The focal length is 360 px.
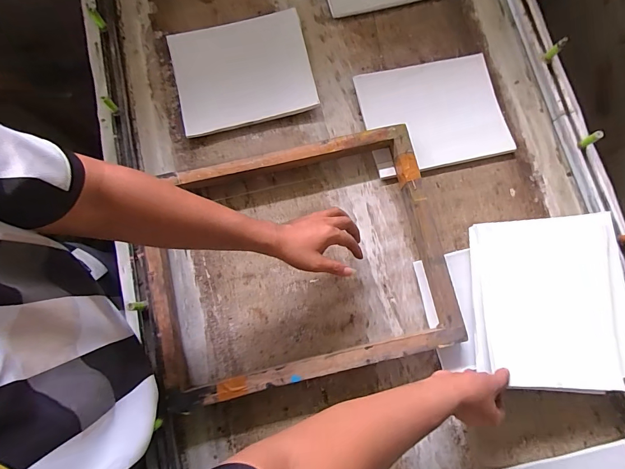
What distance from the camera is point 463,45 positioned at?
74.5 cm

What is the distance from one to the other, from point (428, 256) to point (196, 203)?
392 mm

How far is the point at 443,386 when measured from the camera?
49.6cm

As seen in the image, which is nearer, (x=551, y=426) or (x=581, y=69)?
(x=551, y=426)

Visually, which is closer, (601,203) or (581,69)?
(601,203)

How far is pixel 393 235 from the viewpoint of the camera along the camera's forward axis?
2.243ft

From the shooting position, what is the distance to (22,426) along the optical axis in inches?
10.59

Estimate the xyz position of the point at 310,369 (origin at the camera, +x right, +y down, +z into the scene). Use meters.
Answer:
(-0.004, 0.217, 0.586)

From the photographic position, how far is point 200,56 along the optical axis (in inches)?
28.73

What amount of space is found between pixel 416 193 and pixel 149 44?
23.88 inches

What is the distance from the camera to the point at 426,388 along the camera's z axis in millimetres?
495

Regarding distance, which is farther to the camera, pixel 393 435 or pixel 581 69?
pixel 581 69

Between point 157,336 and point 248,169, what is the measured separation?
0.32 meters

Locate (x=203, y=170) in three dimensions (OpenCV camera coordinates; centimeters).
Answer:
(-19.2, -11.2, 64.4)

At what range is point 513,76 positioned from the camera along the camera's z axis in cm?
73.4

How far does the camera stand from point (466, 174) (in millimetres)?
701

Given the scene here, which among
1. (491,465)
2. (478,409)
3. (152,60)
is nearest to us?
(478,409)

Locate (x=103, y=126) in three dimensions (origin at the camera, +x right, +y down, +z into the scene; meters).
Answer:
(-0.404, -0.209, 0.705)

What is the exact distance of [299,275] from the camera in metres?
0.66

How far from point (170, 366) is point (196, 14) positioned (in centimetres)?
68.0

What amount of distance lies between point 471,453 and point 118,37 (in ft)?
3.30

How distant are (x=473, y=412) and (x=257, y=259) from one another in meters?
0.41

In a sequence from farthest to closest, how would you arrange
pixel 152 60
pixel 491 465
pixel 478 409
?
pixel 152 60
pixel 491 465
pixel 478 409
